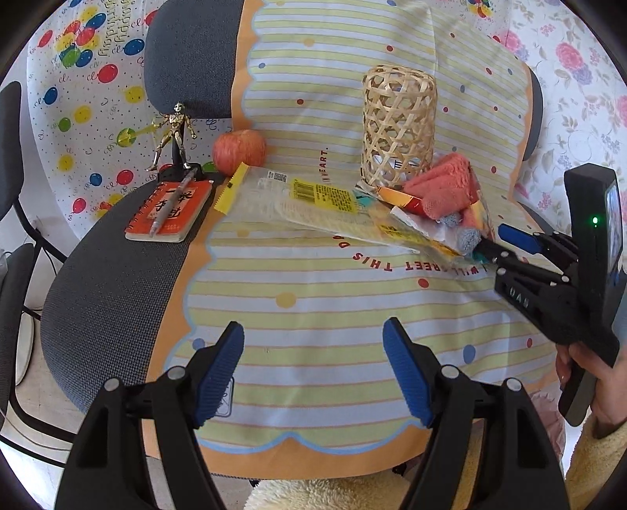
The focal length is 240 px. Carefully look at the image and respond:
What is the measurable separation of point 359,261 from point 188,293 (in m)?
0.15

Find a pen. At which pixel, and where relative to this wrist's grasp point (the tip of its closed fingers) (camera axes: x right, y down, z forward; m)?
(172,201), offset (-0.158, -0.106, 0.102)

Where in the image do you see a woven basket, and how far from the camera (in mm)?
(397, 126), 182 mm

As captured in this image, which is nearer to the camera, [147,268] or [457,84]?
[147,268]

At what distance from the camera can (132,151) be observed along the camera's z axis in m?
0.38

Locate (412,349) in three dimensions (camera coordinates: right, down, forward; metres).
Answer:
(0.038, 0.032, 0.083)

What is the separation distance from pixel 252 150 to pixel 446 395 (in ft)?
1.03

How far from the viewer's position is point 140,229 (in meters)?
0.21

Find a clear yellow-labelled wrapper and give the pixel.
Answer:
(313, 200)

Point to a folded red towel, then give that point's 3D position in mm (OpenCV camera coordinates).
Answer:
(443, 188), at (125, -73, 200)

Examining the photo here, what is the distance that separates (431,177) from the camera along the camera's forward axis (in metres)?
0.22

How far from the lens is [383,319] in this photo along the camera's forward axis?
0.17m

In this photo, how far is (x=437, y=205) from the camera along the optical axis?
0.611 feet

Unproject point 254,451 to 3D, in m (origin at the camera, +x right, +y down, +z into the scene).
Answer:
(-0.035, 0.111, 0.109)

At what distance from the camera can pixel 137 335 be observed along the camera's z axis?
0.470ft

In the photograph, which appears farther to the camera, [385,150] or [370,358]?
[385,150]

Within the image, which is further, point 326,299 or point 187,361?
point 326,299

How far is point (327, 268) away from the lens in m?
0.20

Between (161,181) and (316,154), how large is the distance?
23.4 centimetres

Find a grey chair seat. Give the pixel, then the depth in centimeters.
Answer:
(113,283), 16.8 centimeters

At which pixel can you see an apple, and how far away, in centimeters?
(238, 151), 27.2 centimeters

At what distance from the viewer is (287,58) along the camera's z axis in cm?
23.8
